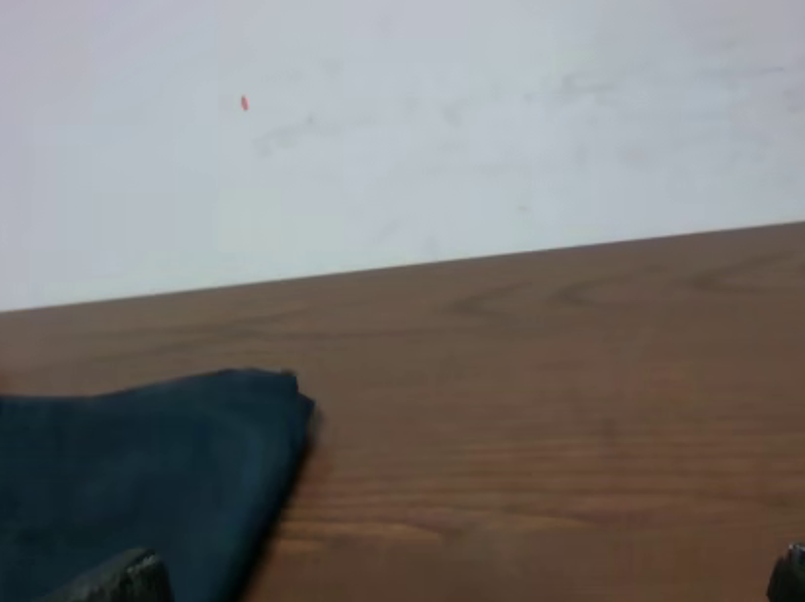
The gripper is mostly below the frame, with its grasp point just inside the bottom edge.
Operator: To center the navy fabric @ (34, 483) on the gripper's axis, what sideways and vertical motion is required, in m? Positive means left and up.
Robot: (0.243, -0.146)
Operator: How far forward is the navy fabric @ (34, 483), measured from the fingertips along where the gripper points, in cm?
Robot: 21.1
